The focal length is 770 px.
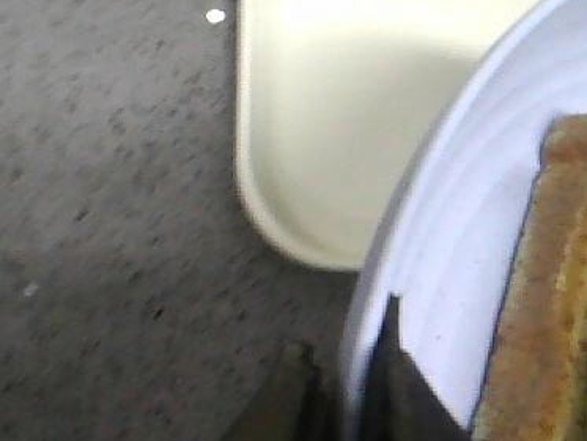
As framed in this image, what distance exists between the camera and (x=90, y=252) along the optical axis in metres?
0.23

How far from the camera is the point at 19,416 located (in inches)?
8.25

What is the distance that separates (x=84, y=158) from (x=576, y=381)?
0.15m

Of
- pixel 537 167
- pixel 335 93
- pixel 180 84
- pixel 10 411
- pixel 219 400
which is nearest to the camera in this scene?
pixel 537 167

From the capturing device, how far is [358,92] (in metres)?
0.29

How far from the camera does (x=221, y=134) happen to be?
0.843 feet

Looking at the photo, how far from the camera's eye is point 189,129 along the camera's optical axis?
25.3 cm

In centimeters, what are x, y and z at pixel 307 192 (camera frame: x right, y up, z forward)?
(0.5, 0.9, 26.5)

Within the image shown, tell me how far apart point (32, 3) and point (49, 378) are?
11.3 centimetres

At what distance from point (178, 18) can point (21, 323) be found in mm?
112

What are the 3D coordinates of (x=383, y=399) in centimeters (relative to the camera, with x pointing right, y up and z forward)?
(1.2, -2.4, 10.4)

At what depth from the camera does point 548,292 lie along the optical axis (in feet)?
0.55

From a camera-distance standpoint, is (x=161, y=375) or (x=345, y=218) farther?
(x=345, y=218)

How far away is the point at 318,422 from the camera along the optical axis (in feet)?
0.37

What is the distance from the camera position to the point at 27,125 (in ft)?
0.76

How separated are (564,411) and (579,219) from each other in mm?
42

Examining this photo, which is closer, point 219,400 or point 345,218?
point 219,400

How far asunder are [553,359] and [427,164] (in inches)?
2.31

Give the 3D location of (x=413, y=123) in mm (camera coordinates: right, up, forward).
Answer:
(46, 37, 292)

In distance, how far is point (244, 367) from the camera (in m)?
0.24

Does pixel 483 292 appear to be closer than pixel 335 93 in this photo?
Yes

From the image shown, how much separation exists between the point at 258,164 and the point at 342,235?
1.47 inches

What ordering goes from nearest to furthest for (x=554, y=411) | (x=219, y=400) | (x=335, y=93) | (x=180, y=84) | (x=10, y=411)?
1. (x=554, y=411)
2. (x=10, y=411)
3. (x=219, y=400)
4. (x=180, y=84)
5. (x=335, y=93)
